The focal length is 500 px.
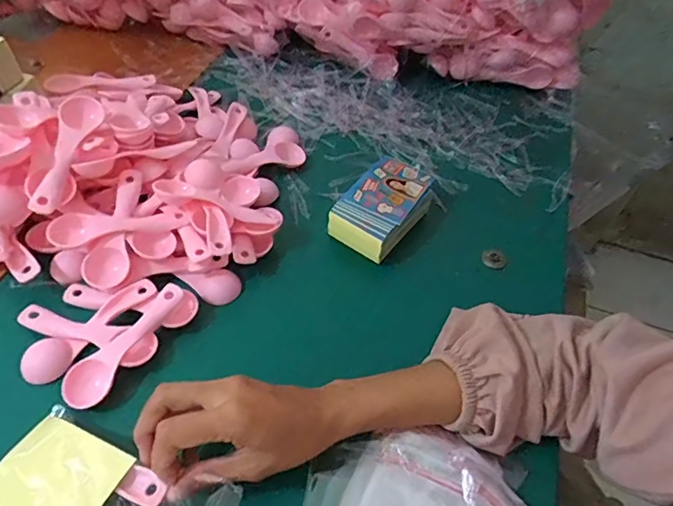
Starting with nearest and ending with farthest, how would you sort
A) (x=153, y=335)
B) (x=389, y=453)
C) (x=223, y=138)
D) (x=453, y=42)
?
(x=389, y=453), (x=153, y=335), (x=223, y=138), (x=453, y=42)

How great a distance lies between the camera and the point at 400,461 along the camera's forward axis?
352 millimetres

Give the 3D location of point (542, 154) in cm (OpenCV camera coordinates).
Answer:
(24.5, -11.6, 59.6)

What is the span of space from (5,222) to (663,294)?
1664 mm

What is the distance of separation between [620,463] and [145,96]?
0.54 m

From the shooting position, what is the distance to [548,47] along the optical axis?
23.21 inches

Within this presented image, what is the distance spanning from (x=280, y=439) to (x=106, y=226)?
0.24 meters

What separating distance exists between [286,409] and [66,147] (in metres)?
0.29

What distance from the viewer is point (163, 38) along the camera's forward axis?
70.1 centimetres

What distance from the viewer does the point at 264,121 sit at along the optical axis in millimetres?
626

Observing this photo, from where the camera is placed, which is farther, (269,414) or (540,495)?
(540,495)

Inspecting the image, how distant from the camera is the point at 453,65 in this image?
0.66m

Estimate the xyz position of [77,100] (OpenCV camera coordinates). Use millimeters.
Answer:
(-234, -138, 454)

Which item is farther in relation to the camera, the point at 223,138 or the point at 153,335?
the point at 223,138

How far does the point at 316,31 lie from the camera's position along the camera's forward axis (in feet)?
2.11

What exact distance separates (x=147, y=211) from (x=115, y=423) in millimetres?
180

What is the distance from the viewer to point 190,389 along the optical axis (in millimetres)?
318

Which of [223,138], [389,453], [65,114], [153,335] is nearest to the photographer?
[389,453]

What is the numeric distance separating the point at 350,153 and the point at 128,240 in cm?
26.9

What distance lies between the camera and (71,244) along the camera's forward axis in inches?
16.56

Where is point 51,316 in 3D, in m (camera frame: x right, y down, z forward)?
(-0.231, 0.052, 0.407)

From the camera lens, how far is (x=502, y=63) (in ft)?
2.07
